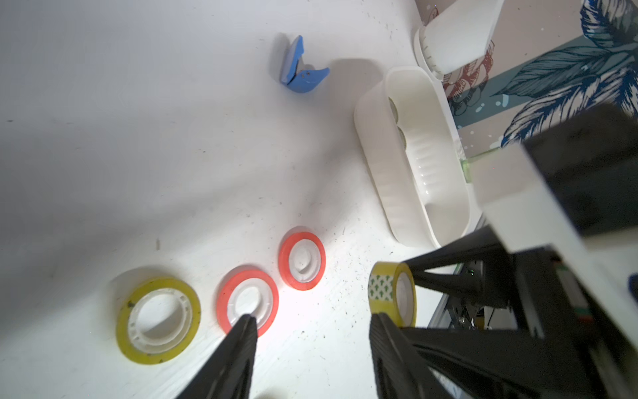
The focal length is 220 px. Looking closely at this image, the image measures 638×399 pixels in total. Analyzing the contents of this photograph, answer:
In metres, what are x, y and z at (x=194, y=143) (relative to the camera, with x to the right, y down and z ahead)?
(-0.101, -0.041, 0.188)

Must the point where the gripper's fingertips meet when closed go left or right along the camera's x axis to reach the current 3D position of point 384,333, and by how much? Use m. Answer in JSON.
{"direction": "right", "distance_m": 0.025}

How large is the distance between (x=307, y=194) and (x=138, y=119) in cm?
15.9

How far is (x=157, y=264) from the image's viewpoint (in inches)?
6.31

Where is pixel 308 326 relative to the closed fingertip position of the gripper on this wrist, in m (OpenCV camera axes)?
(-0.007, 0.074, 0.131)

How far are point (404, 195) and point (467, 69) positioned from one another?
0.527 meters

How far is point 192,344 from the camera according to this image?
0.542 feet

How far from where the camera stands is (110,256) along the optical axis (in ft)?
0.478

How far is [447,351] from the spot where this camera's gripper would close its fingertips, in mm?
73

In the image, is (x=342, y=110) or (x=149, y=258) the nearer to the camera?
(x=149, y=258)

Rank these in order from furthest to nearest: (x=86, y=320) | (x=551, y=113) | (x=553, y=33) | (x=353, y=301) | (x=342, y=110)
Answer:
(x=551, y=113) → (x=553, y=33) → (x=342, y=110) → (x=353, y=301) → (x=86, y=320)

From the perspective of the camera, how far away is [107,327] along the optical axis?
14.0cm

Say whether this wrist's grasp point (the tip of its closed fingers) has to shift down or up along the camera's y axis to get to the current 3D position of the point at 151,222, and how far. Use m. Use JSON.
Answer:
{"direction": "up", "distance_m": 0.032}

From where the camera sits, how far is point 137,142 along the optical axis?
0.164 meters

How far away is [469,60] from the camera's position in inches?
18.23

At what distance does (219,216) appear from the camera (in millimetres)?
191

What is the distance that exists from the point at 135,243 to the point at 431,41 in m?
0.587

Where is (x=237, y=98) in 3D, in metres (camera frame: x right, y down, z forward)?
(-0.076, -0.088, 0.219)

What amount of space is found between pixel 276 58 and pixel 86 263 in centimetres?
24.2

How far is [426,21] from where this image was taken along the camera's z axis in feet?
1.972

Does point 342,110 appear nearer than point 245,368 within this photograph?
No

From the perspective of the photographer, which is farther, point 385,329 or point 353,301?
point 353,301

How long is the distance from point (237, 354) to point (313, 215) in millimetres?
182

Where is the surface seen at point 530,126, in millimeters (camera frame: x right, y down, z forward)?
(532, -159, 550)

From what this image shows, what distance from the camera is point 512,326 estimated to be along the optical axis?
0.432ft

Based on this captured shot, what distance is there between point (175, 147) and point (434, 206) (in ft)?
1.327

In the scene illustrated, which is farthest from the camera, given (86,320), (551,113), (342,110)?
(551,113)
